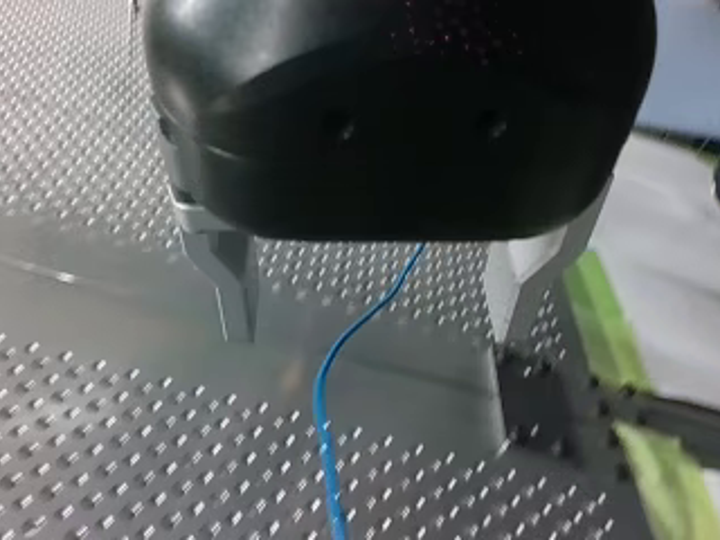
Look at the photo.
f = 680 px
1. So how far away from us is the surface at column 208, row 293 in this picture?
The camera is 0.482m from the surface at column 208, row 293.
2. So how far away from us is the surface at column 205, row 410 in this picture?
The camera is 0.399m from the surface at column 205, row 410.
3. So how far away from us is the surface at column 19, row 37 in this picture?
The camera is 0.730m from the surface at column 19, row 37.
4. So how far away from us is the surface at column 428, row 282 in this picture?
The camera is 0.579m from the surface at column 428, row 282.
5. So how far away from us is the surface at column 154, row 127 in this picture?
The camera is 0.657m from the surface at column 154, row 127.
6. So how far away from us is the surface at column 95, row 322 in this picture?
The camera is 0.427m from the surface at column 95, row 322.
